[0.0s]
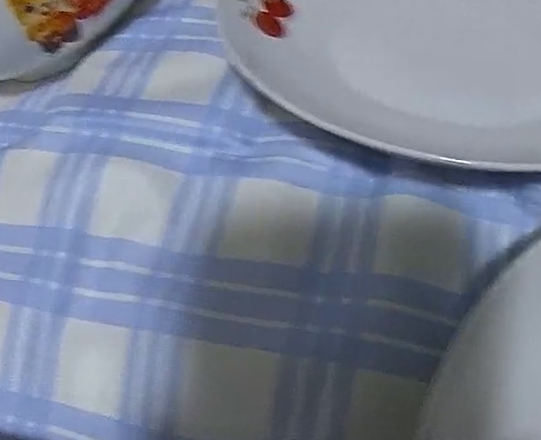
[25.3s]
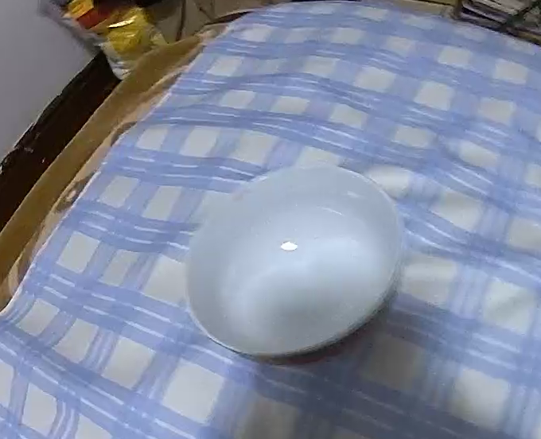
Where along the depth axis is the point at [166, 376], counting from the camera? 269 millimetres
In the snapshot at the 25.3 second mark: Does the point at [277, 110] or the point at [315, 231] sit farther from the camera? the point at [277, 110]
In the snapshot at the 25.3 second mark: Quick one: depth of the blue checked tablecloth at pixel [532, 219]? 286 millimetres
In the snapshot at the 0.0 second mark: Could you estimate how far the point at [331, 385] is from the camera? 141 millimetres
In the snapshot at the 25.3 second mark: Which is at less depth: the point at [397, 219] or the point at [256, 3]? the point at [397, 219]
